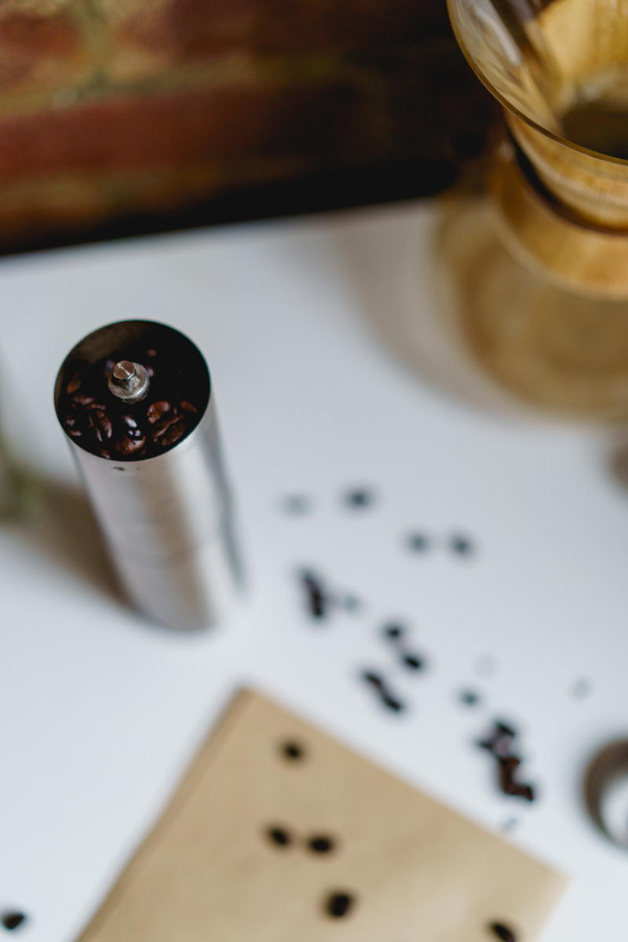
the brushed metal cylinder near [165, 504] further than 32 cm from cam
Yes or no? Yes.
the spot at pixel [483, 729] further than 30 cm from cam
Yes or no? Yes.
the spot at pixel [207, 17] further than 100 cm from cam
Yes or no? No.
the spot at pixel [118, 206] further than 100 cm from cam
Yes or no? No.
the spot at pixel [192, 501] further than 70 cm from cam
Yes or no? No.
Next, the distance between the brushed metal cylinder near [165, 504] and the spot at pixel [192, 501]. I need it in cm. It's about 1.1 cm.
